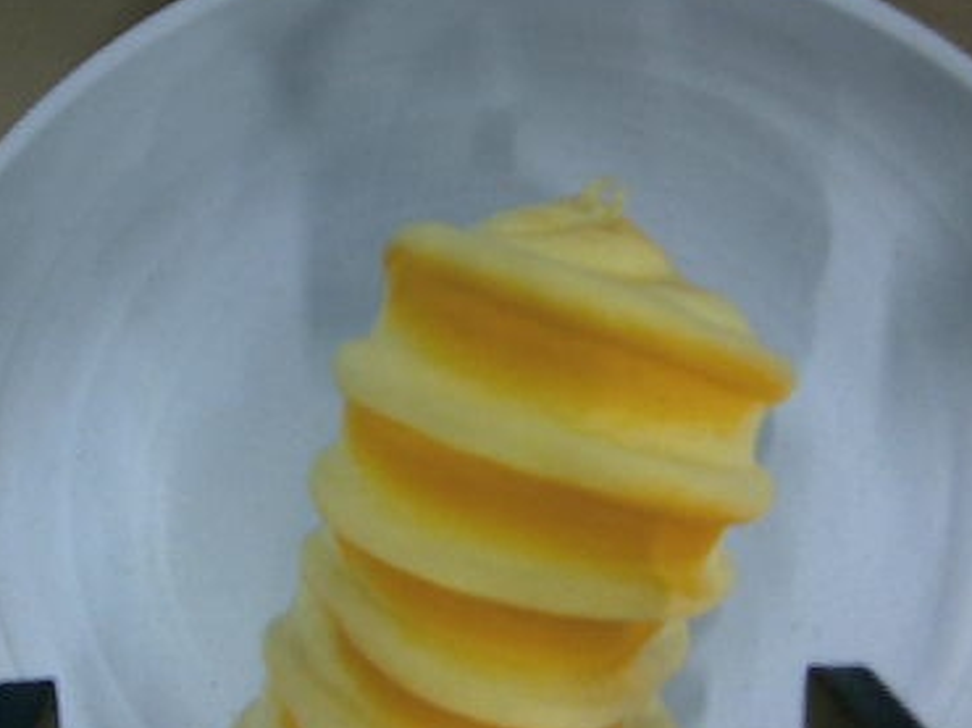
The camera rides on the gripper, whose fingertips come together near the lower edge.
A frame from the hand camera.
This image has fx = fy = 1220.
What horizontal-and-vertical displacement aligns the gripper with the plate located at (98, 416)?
0.051 metres to the left; 0.026 metres up

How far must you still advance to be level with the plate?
0.047 metres

